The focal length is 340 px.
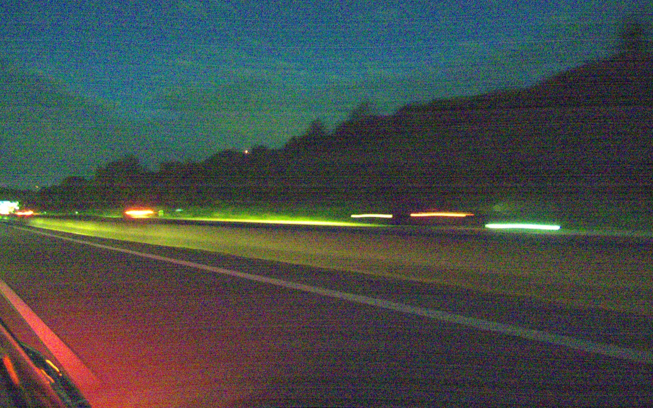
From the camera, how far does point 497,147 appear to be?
32962 mm

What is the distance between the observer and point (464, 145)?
36.6 metres

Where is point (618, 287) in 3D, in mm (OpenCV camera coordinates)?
(4062, 1127, 4642)

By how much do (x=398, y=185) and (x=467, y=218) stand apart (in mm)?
18264

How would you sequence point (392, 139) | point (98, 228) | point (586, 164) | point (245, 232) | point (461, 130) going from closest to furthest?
point (245, 232) < point (98, 228) < point (586, 164) < point (461, 130) < point (392, 139)

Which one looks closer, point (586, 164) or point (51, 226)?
point (586, 164)

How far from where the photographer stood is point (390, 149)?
4388 centimetres

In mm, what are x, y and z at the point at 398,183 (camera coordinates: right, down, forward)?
(7724, -1918, 34163)

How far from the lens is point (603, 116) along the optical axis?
30.0m

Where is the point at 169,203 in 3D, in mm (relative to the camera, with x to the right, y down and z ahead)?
(-27975, 122, 62670)

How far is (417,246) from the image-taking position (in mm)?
6617

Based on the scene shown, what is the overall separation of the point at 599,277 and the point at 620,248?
146 cm

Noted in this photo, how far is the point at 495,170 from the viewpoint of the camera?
1098 inches

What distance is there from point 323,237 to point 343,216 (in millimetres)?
26123

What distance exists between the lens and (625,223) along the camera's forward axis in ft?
64.9

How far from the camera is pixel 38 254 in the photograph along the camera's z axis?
1151cm

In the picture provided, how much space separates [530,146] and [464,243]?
25430 mm

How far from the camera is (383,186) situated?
34.9 metres

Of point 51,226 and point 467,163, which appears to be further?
point 467,163

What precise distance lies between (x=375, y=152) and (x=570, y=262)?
40.6 m

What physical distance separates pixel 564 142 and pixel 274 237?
1152 inches

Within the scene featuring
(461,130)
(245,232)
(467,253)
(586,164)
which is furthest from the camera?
(461,130)

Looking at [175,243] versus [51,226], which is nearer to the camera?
[175,243]
